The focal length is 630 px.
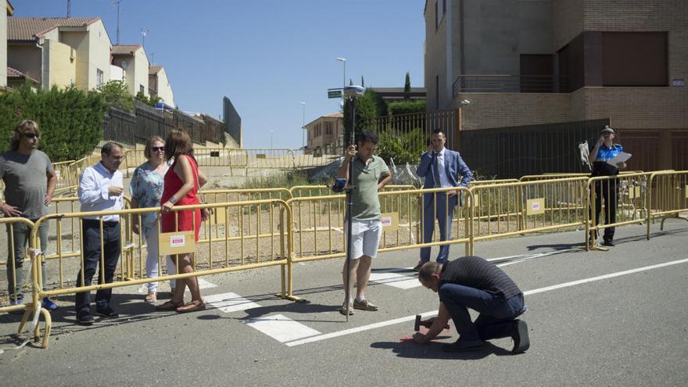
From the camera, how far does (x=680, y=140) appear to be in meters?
22.6

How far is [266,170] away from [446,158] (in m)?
17.6

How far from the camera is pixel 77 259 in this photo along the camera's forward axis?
9.99 meters

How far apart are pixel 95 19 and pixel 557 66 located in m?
29.7

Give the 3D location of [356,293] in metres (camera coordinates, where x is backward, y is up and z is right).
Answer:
(-6.81, -1.08, 0.14)

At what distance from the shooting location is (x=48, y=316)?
18.7ft

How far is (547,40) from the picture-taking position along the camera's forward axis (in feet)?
88.5

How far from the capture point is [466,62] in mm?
26844

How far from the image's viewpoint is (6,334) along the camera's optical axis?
598 centimetres

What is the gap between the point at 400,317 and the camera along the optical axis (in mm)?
6426

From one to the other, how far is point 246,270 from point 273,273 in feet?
1.51

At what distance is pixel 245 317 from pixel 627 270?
5.25 metres

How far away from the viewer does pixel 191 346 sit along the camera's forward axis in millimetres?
5535

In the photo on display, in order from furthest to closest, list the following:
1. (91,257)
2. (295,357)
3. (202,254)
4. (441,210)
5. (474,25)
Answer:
1. (474,25)
2. (202,254)
3. (441,210)
4. (91,257)
5. (295,357)

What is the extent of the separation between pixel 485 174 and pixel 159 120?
68.8 ft

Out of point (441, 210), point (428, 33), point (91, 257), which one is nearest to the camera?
point (91, 257)

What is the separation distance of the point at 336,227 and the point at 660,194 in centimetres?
642

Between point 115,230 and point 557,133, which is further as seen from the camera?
point 557,133

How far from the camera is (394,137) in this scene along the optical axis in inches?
934

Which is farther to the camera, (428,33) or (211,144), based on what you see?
(211,144)

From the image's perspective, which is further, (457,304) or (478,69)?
(478,69)

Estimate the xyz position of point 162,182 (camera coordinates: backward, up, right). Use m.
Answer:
(-7.29, 0.13, -2.11)

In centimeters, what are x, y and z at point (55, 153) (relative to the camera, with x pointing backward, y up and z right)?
(-2297, 146, -1052)
